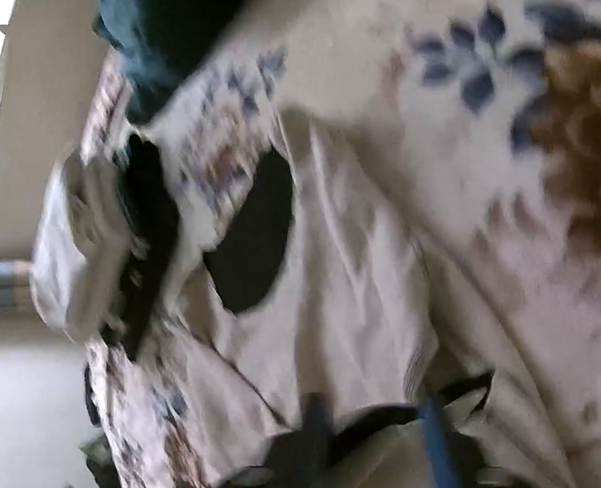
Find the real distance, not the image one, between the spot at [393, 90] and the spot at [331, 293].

Looks like 14.4 cm.

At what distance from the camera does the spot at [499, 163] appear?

Its depth is about 17.6 cm.

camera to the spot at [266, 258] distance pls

It's 31.7 cm away.

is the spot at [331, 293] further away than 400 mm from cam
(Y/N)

N.

